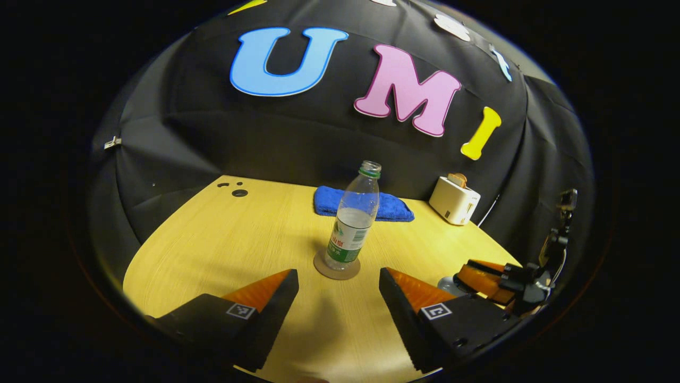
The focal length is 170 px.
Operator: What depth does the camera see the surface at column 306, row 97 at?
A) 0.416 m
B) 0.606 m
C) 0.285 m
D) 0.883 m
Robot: A) 0.416 m
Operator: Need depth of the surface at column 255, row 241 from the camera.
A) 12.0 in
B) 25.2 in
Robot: A) 12.0 in
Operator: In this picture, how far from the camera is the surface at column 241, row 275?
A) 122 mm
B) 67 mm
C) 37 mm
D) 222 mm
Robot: D) 222 mm
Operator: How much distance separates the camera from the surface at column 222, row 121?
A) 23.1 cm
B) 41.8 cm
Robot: B) 41.8 cm
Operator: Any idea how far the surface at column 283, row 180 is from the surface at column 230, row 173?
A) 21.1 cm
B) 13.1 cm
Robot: A) 21.1 cm
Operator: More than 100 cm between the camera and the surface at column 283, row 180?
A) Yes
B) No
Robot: B) No
